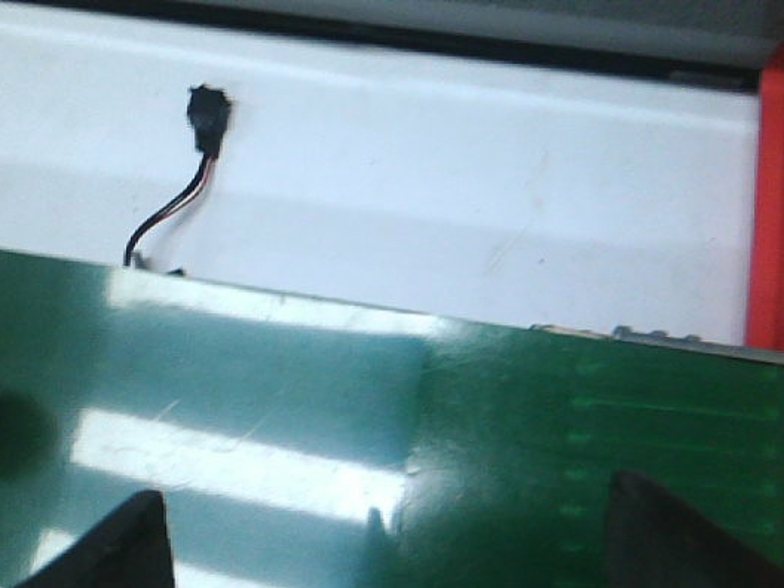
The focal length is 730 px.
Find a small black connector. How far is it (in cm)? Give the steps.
Location: (208, 110)
Endpoints: (200, 151), (212, 89)
Apparent size = √((212 - 200)² + (151 - 89)²) = 63 px
True size ≈ 3.5 cm
Depth = focal length × true size / apparent size = 730 × 3.5 / 63 = 40.6 cm
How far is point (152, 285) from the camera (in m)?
0.329
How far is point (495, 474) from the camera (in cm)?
29.8
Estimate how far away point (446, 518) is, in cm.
29.5
